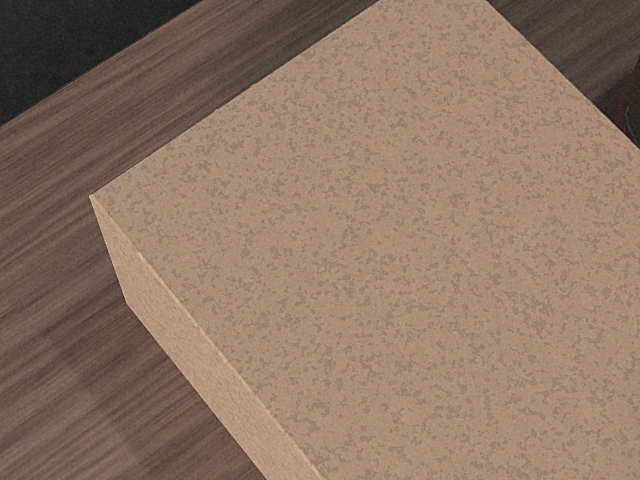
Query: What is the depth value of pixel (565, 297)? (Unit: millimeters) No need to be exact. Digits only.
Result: 350
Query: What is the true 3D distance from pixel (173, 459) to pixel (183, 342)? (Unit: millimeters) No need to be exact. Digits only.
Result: 53
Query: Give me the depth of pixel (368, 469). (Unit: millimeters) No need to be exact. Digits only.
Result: 329
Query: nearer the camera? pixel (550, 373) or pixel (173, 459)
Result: pixel (550, 373)
